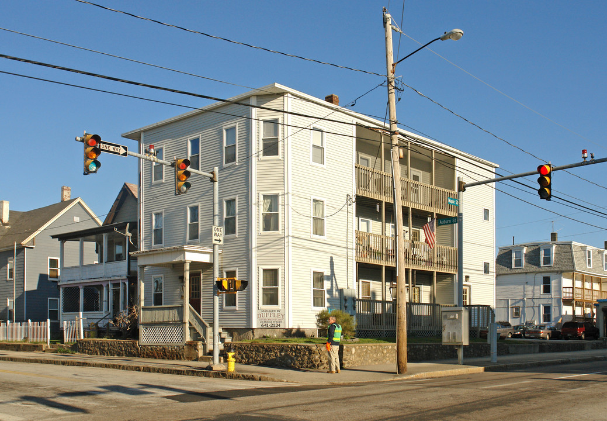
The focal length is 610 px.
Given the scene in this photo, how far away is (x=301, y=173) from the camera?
26.1 metres

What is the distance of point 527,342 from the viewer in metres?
32.5

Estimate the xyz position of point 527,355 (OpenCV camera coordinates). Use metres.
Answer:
(10.67, 6.88, 28.98)

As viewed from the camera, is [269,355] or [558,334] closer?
[269,355]

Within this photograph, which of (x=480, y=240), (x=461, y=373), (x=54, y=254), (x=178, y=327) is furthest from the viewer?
(x=54, y=254)

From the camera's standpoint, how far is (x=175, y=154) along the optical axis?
1156 inches

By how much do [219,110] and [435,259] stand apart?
13.5 metres

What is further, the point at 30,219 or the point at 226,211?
the point at 30,219

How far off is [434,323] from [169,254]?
13.5 meters

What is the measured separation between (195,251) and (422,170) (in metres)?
15.4

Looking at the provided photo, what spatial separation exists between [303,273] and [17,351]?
16.9m

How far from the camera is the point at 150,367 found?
20.2m

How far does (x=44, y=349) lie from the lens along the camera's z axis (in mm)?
30453

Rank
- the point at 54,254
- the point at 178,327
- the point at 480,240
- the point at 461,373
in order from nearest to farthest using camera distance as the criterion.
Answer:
the point at 461,373
the point at 178,327
the point at 480,240
the point at 54,254

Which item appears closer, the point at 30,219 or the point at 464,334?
the point at 464,334

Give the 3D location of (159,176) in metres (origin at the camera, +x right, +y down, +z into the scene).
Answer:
(-7.13, -1.67, 30.22)

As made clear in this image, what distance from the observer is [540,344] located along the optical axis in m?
31.3

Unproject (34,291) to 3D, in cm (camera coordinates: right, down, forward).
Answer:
(-1936, 582, 4381)

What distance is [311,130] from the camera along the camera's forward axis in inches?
1050

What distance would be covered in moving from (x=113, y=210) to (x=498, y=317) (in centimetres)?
4129

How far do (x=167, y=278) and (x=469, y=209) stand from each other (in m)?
17.8

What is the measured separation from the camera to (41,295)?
4419cm

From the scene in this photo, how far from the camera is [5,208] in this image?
49.7 m
